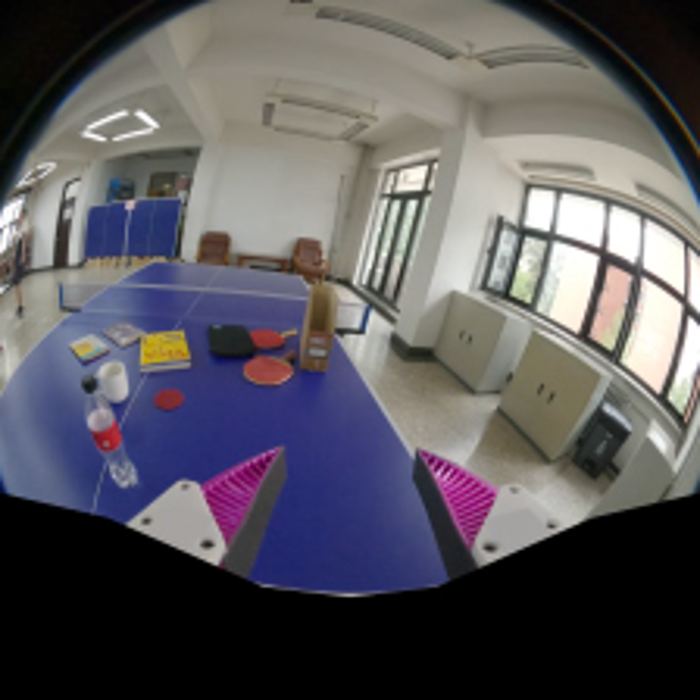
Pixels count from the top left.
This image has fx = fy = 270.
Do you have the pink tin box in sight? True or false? False
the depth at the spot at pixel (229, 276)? The spot at pixel (229, 276) lies at roughly 1.96 meters from the camera.
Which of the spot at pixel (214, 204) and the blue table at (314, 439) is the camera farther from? In terms of distance to the camera, between the spot at pixel (214, 204) and the blue table at (314, 439) the larger belongs to the spot at pixel (214, 204).
